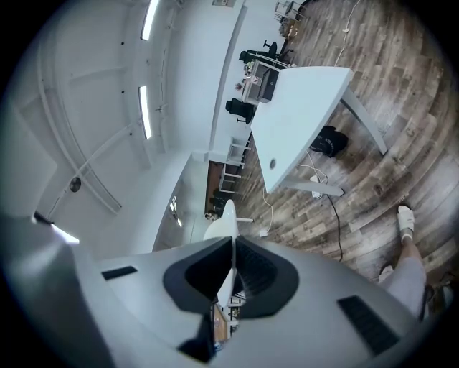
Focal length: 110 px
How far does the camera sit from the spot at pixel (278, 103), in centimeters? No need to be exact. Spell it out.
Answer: fifty-four centimetres
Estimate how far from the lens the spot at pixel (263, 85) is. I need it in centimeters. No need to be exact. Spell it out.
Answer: sixty-three centimetres
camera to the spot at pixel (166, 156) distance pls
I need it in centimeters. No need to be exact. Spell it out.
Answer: three hundred forty-nine centimetres
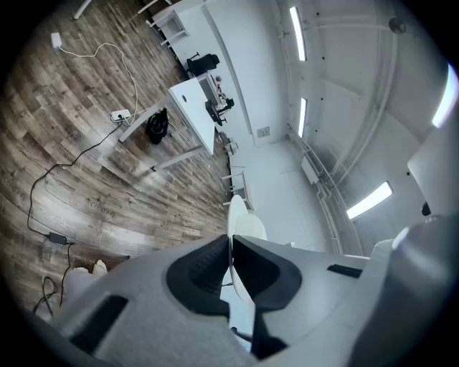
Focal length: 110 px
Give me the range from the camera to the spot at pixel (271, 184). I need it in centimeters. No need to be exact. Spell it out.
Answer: three hundred eighty-two centimetres
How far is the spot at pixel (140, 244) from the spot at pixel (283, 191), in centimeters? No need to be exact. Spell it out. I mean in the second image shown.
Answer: three hundred eighty-eight centimetres
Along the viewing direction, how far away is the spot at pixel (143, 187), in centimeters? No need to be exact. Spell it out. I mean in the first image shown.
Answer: two hundred sixty-three centimetres
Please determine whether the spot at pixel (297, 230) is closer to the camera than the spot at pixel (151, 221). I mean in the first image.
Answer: yes
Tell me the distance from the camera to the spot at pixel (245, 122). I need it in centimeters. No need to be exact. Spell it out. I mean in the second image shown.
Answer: four hundred three centimetres
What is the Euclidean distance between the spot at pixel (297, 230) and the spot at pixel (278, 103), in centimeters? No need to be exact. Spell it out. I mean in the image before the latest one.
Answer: one hundred twenty-nine centimetres
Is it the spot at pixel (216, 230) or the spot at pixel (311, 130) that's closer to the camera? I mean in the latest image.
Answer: the spot at pixel (216, 230)
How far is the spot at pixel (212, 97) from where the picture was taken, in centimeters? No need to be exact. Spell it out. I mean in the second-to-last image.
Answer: two hundred sixty-nine centimetres
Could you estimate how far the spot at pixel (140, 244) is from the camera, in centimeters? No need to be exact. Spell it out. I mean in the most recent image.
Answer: seventy-three centimetres
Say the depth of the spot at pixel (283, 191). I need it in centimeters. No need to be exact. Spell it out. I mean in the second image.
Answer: three hundred fifty-six centimetres
